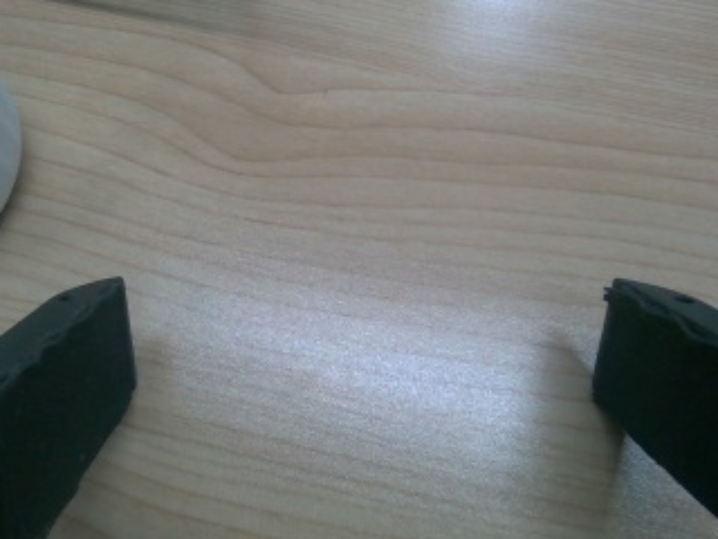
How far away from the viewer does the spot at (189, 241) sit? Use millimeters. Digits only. 111
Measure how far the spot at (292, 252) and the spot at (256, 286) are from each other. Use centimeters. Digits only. 1.2
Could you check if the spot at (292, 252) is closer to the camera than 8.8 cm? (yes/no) no
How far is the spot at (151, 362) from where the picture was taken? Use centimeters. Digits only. 9.8
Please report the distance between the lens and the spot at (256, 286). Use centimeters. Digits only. 10.8
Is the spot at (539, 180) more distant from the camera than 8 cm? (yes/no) yes
